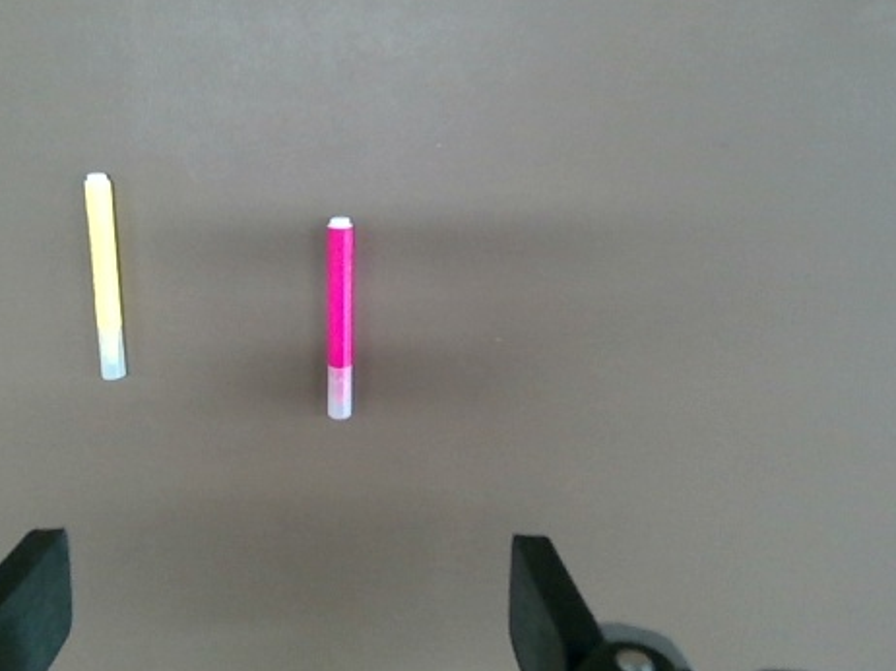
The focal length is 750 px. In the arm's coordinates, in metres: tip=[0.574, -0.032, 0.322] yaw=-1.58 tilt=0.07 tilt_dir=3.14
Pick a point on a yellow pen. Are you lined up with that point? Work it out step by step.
Yellow pen: at (103, 278)
Going straight down, the gripper lands at: (323, 277)
Gap right in the image ≈ -0.140 m
Gap up in the image ≈ 0.003 m
Image right, in the arm's axes = (cos(yaw), sin(yaw)) = (cos(-1.58), sin(-1.58)) = (-0.009, -1.000)
Image up, in the arm's axes = (-sin(yaw), cos(yaw)) = (1.000, -0.009)
Move = gap right · image right + gap up · image up = -0.140 · (-0.009, -1.000) + 0.003 · (1.000, -0.009) = (0.004, 0.140) m
Target = tip + move = (0.574, -0.032) + (0.004, 0.140) = (0.578, 0.108) m
Length of the move = √(0.004² + 0.140²) = 0.140 m
Lined up (within 0.02 m)? 0.140 ≥ 0.02, so no
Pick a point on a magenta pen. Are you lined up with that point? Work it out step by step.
Magenta pen: at (342, 319)
Going straight down, the gripper lands at: (323, 277)
Gap right in the image ≈ 0.011 m
Gap up in the image ≈ -0.026 m
Image right, in the arm's axes = (cos(yaw), sin(yaw)) = (cos(-1.58), sin(-1.58)) = (-0.009, -1.000)
Image up, in the arm's axes = (-sin(yaw), cos(yaw)) = (1.000, -0.009)
Move = gap right · image right + gap up · image up = 0.011 · (-0.009, -1.000) + (-0.026) · (1.000, -0.009) = (-0.026, -0.011) m
Target = tip + move = (0.574, -0.032) + (-0.026, -0.011) = (0.548, -0.043) m
Length of the move = √((-0.026)² + (-0.011)²) = 0.028 m
Lined up (within 0.02 m)? 0.028 ≥ 0.02, so no
